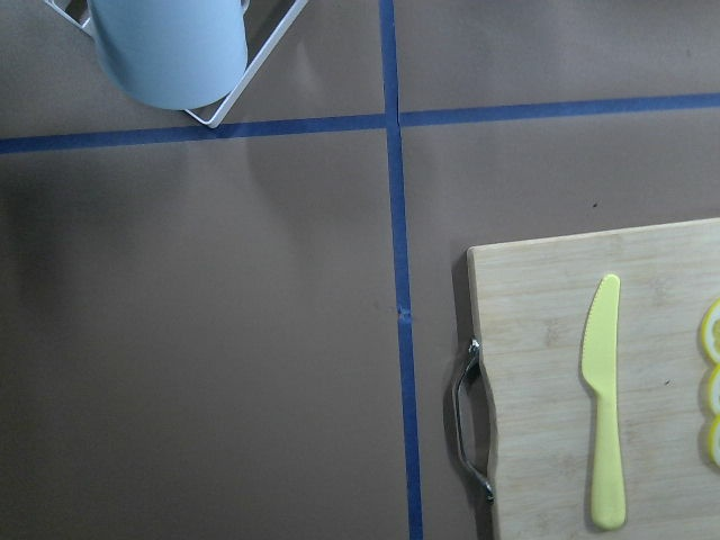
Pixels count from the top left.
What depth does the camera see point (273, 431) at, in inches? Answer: roughly 14.6 in
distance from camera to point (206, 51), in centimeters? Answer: roughly 24.8 cm
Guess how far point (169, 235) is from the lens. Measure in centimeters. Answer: roughly 36.3 cm
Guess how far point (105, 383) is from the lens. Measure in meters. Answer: roughly 0.367 m
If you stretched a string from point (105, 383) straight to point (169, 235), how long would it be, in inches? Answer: roughly 4.5 in
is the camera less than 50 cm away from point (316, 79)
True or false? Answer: true
